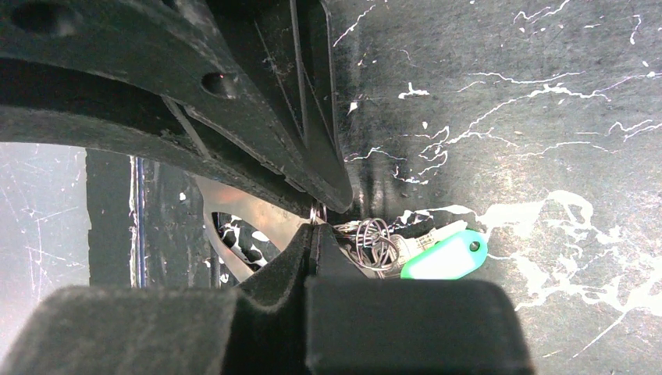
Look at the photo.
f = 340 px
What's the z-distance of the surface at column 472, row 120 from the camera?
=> The distance from the camera to the surface at column 472, row 120 is 17.8 cm.
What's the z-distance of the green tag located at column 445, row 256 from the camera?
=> The distance from the camera to the green tag located at column 445, row 256 is 17.6 cm.
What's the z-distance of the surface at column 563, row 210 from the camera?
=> The distance from the camera to the surface at column 563, row 210 is 16.5 cm.
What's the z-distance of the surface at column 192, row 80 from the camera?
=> The distance from the camera to the surface at column 192, row 80 is 7.2 cm.
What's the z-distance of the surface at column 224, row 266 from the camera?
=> The distance from the camera to the surface at column 224, row 266 is 23.2 cm.
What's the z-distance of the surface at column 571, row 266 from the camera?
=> The distance from the camera to the surface at column 571, row 266 is 16.4 cm.
